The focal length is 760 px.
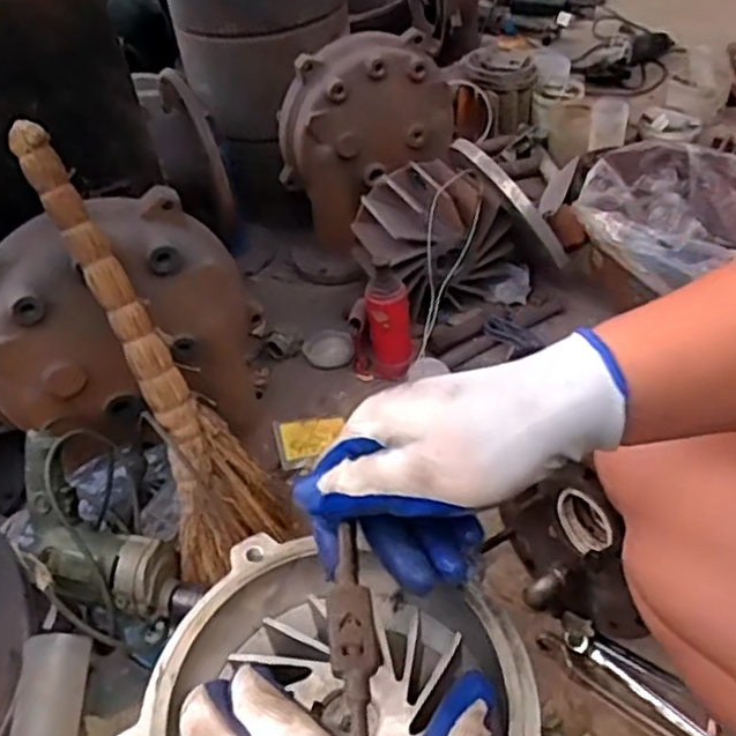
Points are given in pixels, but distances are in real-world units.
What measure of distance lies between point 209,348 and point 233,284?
0.290 feet

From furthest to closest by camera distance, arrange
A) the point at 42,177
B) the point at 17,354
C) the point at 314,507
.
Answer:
the point at 17,354 > the point at 42,177 > the point at 314,507

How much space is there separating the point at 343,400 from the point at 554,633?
462mm

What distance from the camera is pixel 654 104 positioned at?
1.69 meters

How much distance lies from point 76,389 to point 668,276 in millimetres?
810

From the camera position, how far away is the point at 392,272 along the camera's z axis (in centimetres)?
112.9

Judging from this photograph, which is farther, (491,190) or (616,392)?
(491,190)

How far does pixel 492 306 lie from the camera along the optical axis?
124.8 centimetres

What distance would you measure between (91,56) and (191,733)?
2.473ft

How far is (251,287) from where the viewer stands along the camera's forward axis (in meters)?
1.39

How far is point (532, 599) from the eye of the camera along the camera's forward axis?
0.83 meters

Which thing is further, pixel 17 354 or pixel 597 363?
pixel 17 354

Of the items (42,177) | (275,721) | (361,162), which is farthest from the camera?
(361,162)

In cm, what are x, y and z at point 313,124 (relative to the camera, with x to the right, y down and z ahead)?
(-9.1, -40.7, 126.9)

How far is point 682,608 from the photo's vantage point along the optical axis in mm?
460

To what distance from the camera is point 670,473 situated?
44.4cm

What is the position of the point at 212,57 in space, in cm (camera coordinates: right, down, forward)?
(-27.8, -55.3, 135.3)

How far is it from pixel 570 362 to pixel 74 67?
722 millimetres

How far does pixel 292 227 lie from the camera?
1466mm

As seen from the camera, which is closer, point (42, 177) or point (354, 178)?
point (42, 177)

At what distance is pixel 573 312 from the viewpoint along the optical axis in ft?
4.08

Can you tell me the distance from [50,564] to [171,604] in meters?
0.14

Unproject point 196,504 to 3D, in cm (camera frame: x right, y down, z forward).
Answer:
(-19.0, 15.2, 85.2)
